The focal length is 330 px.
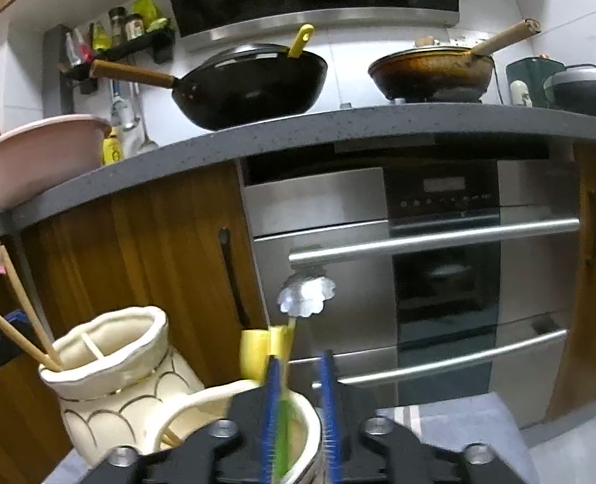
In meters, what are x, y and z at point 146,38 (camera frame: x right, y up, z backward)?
(-0.472, 0.662, -0.829)

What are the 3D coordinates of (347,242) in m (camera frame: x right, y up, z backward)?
(0.070, -0.001, -0.472)

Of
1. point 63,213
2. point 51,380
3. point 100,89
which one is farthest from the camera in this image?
point 100,89

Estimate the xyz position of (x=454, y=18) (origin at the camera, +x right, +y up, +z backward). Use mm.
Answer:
(504, 763, -823)

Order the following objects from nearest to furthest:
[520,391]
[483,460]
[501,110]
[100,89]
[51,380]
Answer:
[483,460]
[51,380]
[501,110]
[520,391]
[100,89]

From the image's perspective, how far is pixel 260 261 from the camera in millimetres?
480

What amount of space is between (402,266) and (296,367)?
0.24 metres

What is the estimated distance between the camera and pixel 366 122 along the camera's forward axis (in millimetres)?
412

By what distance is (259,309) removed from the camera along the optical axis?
1.622 feet

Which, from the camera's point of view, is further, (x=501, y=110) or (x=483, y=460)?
(x=501, y=110)

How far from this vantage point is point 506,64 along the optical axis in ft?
2.88

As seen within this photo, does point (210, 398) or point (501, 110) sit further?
point (501, 110)

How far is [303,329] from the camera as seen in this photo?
19.81 inches

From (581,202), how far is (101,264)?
859 millimetres

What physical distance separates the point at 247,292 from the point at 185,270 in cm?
10.2

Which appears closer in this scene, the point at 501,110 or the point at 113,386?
the point at 113,386

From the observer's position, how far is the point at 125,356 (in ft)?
0.42

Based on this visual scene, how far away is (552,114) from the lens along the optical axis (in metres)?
0.39

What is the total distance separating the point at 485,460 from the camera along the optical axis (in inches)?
2.14

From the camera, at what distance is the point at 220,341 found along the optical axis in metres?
0.51

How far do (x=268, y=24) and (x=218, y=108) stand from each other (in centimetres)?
47.5

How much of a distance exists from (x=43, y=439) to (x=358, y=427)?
2.259 feet

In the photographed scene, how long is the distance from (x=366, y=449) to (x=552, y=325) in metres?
0.65
